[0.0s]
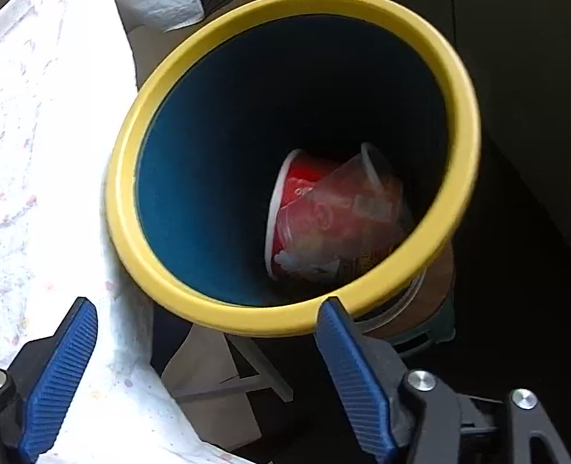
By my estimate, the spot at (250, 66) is 28.1 cm from the camera.
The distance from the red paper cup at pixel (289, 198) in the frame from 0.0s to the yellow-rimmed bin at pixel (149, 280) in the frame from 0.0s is 15.4 cm.
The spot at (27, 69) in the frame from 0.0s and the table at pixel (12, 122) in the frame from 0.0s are 6.9 cm apart.
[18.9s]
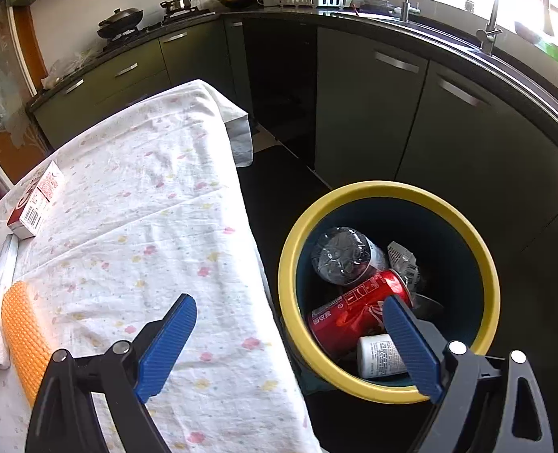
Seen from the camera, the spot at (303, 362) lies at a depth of 16.9 cm.
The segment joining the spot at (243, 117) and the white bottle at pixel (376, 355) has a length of 44.2 cm.
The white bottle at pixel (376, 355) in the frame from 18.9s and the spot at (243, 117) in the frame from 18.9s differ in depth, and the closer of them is the white bottle at pixel (376, 355) in the frame from 18.9s.
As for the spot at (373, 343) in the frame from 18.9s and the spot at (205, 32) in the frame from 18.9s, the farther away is the spot at (205, 32) in the frame from 18.9s.
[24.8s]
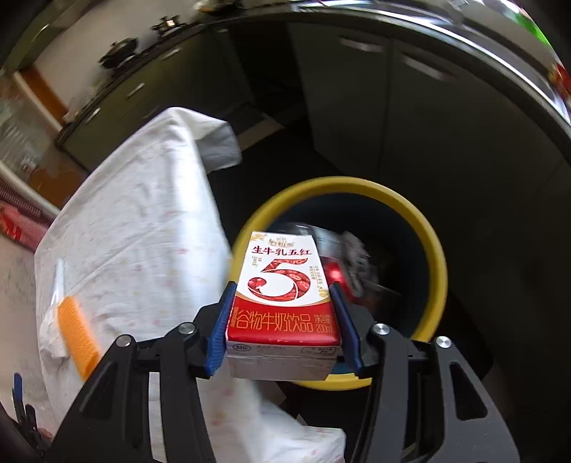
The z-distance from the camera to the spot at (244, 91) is 129.9 cm.
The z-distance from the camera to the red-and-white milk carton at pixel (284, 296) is 10.9 cm.
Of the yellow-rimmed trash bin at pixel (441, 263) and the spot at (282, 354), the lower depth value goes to the spot at (282, 354).
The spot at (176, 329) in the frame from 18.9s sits 8.9 cm from the camera.
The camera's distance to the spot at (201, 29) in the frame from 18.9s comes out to 101.8 cm.
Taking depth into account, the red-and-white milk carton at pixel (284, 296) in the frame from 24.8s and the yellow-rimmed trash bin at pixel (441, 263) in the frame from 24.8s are 17.7 cm apart.
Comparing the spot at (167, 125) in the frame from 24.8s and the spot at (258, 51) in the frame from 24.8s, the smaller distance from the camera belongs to the spot at (167, 125) in the frame from 24.8s.
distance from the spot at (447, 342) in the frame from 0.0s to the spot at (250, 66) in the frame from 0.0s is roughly 64.8 cm
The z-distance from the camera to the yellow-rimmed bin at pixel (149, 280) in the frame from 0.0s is 19.8 cm.
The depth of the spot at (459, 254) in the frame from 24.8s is 52.2 cm.
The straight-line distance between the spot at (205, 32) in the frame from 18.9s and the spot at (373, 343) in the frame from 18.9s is 158.6 cm.
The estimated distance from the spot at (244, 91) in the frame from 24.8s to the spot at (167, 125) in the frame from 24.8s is 127.6 cm.
